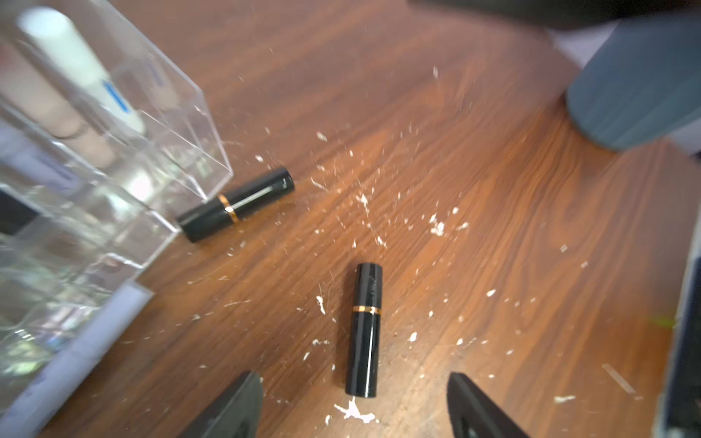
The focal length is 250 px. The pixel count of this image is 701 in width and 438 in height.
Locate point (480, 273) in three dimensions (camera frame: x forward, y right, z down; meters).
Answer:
(0.216, 0.114, 0.029)

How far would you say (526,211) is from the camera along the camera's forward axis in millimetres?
252

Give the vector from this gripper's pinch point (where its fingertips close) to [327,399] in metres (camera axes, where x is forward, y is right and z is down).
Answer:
(0.065, -0.015, 0.047)

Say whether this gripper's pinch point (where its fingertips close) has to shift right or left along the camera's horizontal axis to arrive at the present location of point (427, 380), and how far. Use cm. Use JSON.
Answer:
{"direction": "right", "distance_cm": 5.5}

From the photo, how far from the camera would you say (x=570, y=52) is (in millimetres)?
376

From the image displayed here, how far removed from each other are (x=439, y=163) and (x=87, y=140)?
0.27 meters

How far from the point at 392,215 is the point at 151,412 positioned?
0.20 metres

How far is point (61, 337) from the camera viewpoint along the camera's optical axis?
0.14 meters

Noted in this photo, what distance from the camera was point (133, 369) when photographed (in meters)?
0.14

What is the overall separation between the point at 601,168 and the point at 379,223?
30.4 cm

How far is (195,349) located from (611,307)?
13.99 inches

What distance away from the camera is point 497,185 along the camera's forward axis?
0.26 metres

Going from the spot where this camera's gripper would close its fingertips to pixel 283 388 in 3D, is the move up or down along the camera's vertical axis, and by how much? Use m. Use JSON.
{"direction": "down", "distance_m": 0.039}

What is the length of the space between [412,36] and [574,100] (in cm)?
21.5

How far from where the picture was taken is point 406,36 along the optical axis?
30.8 centimetres

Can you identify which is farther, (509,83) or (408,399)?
(509,83)

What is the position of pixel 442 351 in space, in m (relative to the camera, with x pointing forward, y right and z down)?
(0.186, 0.069, 0.080)

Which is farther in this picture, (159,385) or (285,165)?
(285,165)

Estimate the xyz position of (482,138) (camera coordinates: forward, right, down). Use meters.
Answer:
(0.273, 0.146, -0.103)

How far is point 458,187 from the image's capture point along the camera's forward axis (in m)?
0.24

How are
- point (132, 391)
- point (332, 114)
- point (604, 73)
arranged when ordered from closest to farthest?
point (132, 391) < point (332, 114) < point (604, 73)

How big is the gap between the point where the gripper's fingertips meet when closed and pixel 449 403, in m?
0.04

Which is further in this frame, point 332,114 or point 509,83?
point 509,83

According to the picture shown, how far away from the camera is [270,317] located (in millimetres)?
169

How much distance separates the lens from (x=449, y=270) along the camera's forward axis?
21.0 cm

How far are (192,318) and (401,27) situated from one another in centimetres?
37.4

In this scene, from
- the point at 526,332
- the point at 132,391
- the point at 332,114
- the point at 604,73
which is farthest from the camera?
the point at 604,73
